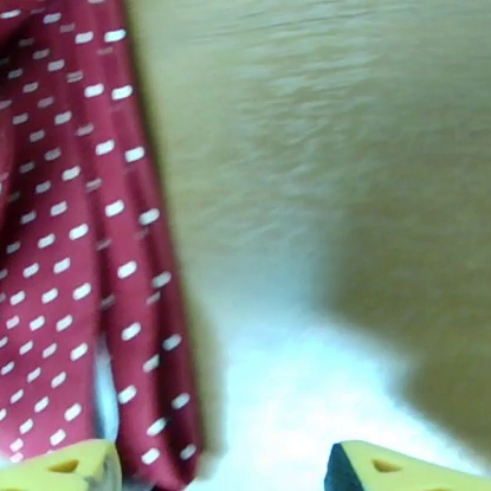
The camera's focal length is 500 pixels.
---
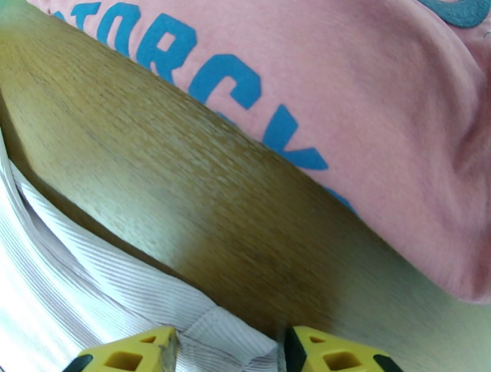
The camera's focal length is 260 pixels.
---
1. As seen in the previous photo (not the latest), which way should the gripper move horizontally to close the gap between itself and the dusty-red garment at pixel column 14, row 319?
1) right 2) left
2
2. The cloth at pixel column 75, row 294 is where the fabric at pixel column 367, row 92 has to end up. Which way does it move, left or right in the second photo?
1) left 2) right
1
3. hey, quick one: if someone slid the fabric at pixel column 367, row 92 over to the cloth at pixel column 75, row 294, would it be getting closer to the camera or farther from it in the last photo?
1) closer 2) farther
2
